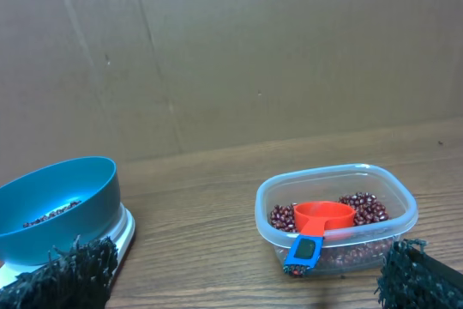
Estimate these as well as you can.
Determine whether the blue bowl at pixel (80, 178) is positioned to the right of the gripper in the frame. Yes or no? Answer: No.
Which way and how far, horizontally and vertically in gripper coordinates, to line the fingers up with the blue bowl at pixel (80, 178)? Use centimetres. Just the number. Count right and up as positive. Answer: (-26.5, -14.0)
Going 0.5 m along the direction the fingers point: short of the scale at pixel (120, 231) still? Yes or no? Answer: No.
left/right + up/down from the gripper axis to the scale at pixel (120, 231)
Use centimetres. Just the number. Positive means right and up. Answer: (-17.6, -17.5)
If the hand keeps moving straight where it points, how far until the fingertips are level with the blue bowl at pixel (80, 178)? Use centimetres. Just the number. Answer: 29.5
